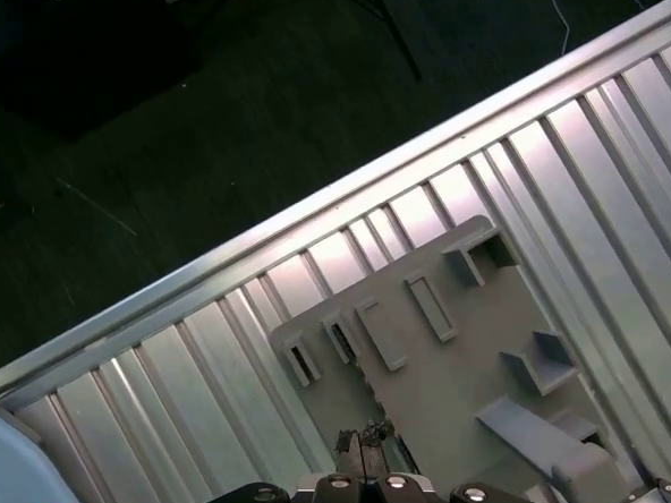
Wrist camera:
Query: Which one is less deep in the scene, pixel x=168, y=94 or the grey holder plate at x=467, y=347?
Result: The grey holder plate at x=467, y=347
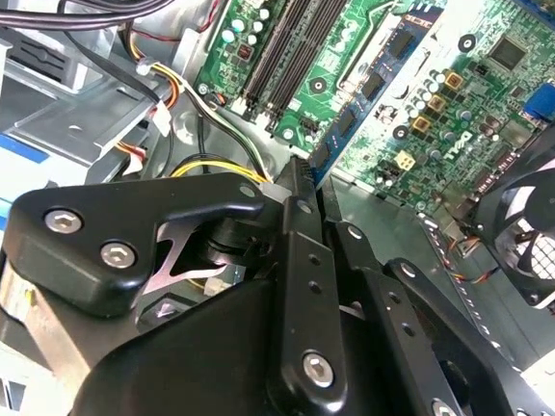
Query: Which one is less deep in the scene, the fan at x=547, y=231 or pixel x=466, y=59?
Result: The fan at x=547, y=231
